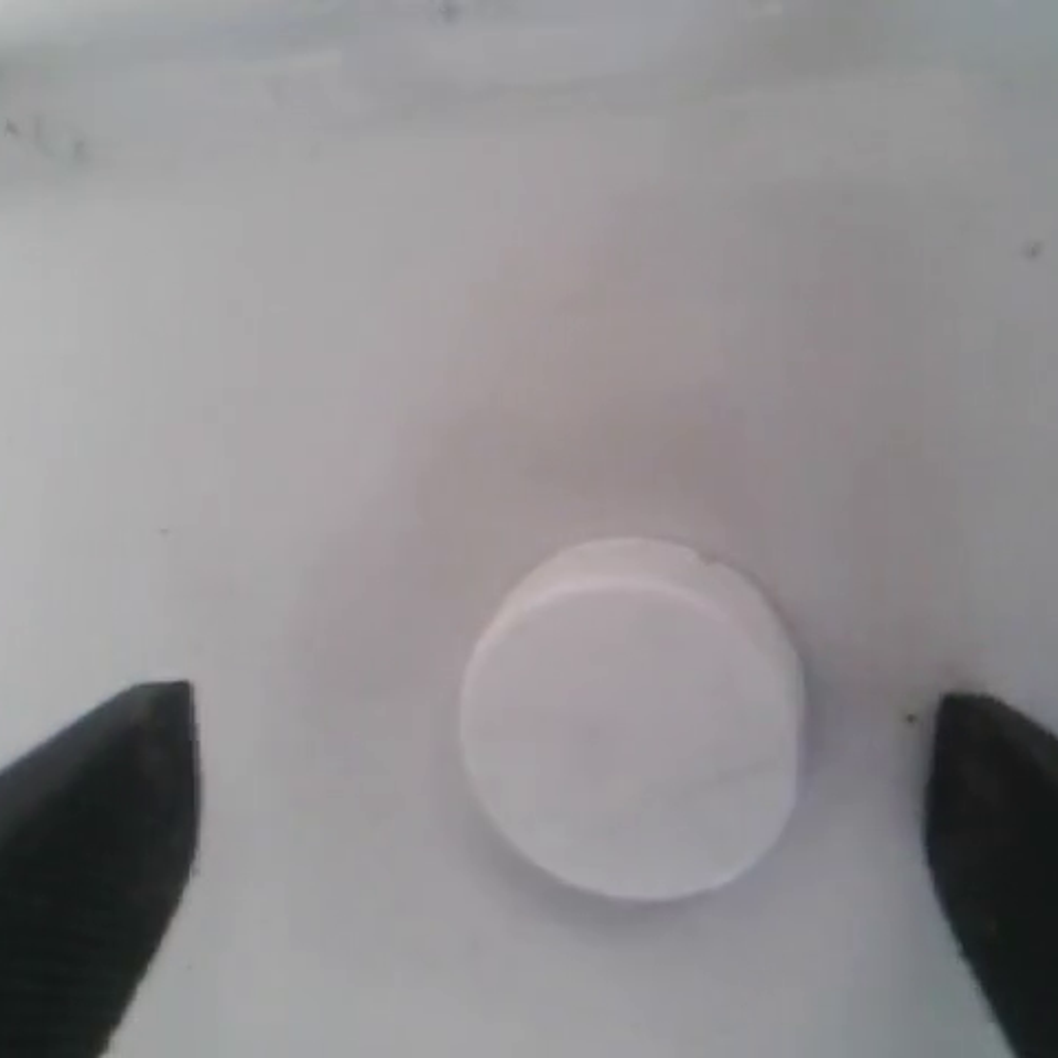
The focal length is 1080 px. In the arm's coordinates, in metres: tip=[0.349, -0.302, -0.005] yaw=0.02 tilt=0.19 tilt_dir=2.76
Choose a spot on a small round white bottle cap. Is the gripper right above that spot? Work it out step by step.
Small round white bottle cap: at (633, 717)
Spot straight below the gripper: (587, 747)
Offset right in the image ≈ 0.005 m
Offset up in the image ≈ 0.004 m
Image right, in the arm's axes = (cos(yaw), sin(yaw)) = (cos(0.02), sin(0.02)) = (1.000, 0.020)
Image up, in the arm's axes = (-sin(yaw), cos(yaw)) = (-0.020, 1.000)
Move = offset right * image right + offset up * image up = 0.005 * (1.000, 0.020) + 0.004 * (-0.020, 1.000) = (0.005, 0.004) m
Target = tip + move = (0.349, -0.302) + (0.005, 0.004) = (0.354, -0.298) m
Length of the move = sqrt(0.005^2 + 0.004^2) = 0.006 m
Lined up (within 0.02 m)? 0.006 < 0.02, so yes
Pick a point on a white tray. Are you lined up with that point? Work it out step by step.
White tray: at (574, 265)
Spot straight below the gripper: (587, 747)
Offset right in the image ≈ -0.003 m
Offset up in the image ≈ 0.053 m
Image right, in the arm's axes = (cos(yaw), sin(yaw)) = (cos(0.02), sin(0.02)) = (1.000, 0.020)
Image up, in the arm's axes = (-sin(yaw), cos(yaw)) = (-0.020, 1.000)
Move = offset right * image right + offset up * image up = -0.003 * (1.000, 0.020) + 0.053 * (-0.020, 1.000) = (-0.004, 0.053) m
Target = tip + move = (0.349, -0.302) + (-0.004, 0.053) = (0.345, -0.249) m
Length of the move = sqrt((-0.004)^2 + 0.053^2) = 0.053 m
Lined up (within 0.02 m)? 0.053 >= 0.02, so no
